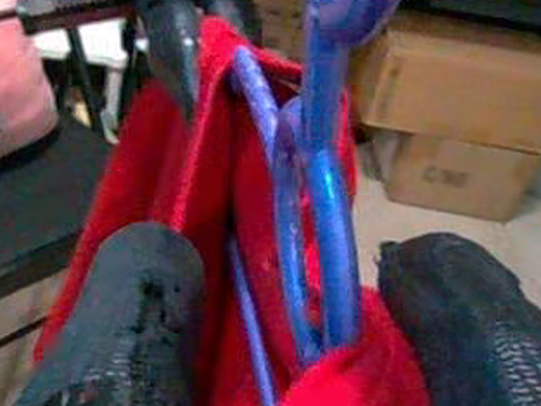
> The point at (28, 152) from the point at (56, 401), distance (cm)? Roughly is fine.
~97 centimetres
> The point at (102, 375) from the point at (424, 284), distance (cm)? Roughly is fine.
~4 centimetres
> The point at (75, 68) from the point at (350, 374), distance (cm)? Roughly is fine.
~103 centimetres
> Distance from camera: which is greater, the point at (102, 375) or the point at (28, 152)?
The point at (28, 152)
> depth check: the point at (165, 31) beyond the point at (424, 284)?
Yes
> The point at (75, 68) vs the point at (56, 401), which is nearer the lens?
The point at (56, 401)
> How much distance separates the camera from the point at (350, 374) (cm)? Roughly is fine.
~7 centimetres
